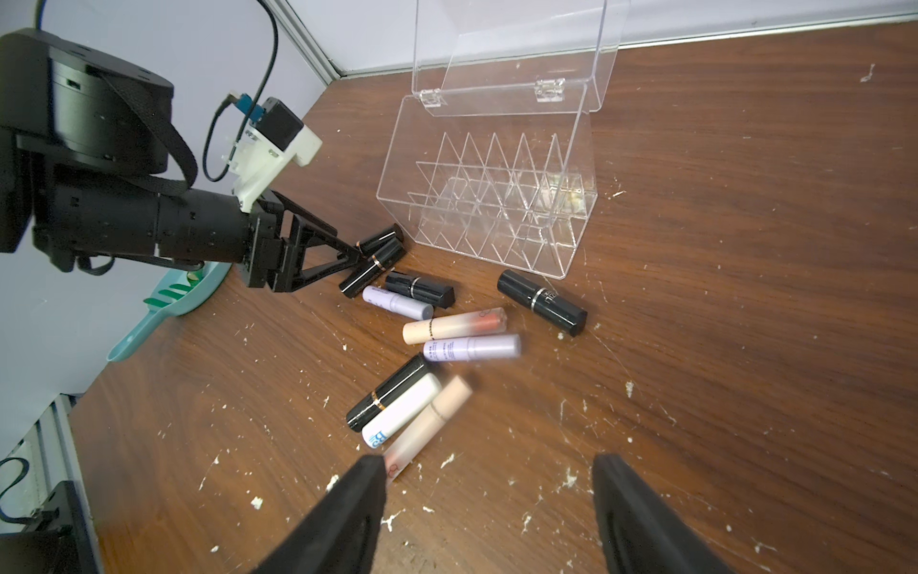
The beige lipstick @ column 430, row 423, left or right of the fingertips, and how much (millimetres)?
left: 35
left or right for the white lipstick @ column 402, row 409
left
How far is the beige lipstick @ column 430, row 423 from where the picture was taken (millimetres)? Just the number.
250
Still short of the white lipstick @ column 402, row 409 after the jaws advance 290 mm straight ahead? Yes or no?
no
